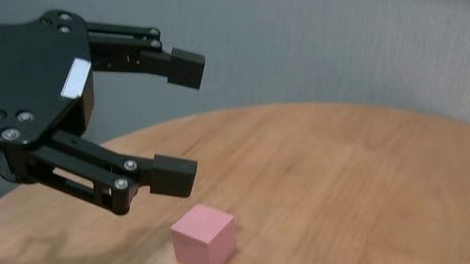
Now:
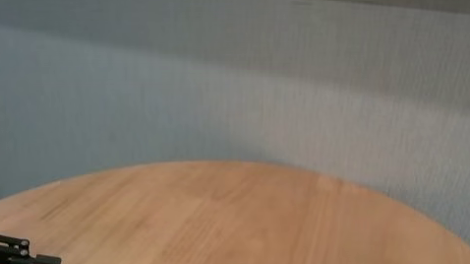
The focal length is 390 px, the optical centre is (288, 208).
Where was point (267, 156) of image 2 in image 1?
[419, 103]
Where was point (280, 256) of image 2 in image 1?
[465, 223]
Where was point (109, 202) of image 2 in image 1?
[250, 141]
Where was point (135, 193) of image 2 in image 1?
[276, 134]
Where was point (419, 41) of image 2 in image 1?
out of view
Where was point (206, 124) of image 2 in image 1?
[347, 62]
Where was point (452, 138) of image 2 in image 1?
out of view
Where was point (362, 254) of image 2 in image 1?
out of view
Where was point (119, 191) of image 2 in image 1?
[259, 130]
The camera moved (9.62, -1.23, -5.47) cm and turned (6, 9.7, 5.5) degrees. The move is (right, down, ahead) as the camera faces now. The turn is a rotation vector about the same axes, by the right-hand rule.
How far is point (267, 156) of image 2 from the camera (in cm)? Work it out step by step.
Same point in image 1: (419, 103)
Lens distortion: small
With the camera's turn undone = (419, 103) rotated by (-6, -9.7, -5.5) degrees = (339, 141)
Shift in x = 339 - 267 = 72 px
Pixels from centre = 339 - 288 = 51 px
Depth = (focal length * move right - pixels from centre * move ahead) / shift = (390 * 9.62 - 51 * (-5.47)) / 72 = (3751.8 - (-278.97)) / 72 = 4030.77 / 72 = 56.0 cm
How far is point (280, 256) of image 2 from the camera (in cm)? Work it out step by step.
Same point in image 1: (465, 223)
Lens distortion: small
With the camera's turn undone = (465, 223) rotated by (-6, -9.7, -5.5) degrees = (394, 249)
Shift in x = 394 - 280 = 114 px
Pixels from centre = 394 - 288 = 106 px
Depth = (focal length * move right - pixels from centre * move ahead) / shift = (390 * 9.62 - 106 * (-5.47)) / 114 = (3751.8 - (-579.82)) / 114 = 4331.62 / 114 = 38.0 cm
